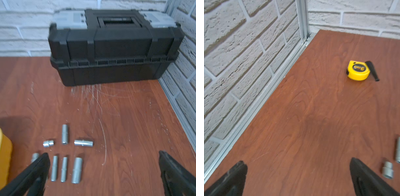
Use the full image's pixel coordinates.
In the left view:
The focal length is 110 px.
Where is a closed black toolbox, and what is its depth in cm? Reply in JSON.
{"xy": [113, 47], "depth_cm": 31.4}
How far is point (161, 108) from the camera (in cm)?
39.2
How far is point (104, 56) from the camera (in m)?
0.33
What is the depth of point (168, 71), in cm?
45.9
